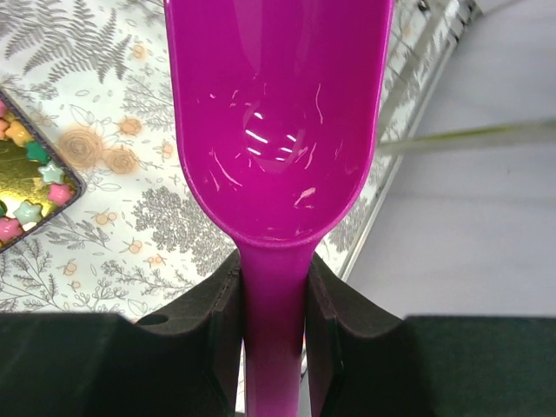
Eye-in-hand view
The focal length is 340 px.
**Depth to the scoop seen at 278,113, please.**
10.2 centimetres.

**From the camera's viewpoint, is the spot at pixel 199,111 closer in than the spot at pixel 495,166?**
Yes.

**Is the distance from the camera to the spot at pixel 152,58 greater than the distance to the spot at pixel 299,109?**
Yes.

**Need depth of the spot at pixel 366,364 from the camera.**
5.0 centimetres.

**Give me the range from the camera to the spot at pixel 454,311.**
38.4 centimetres.

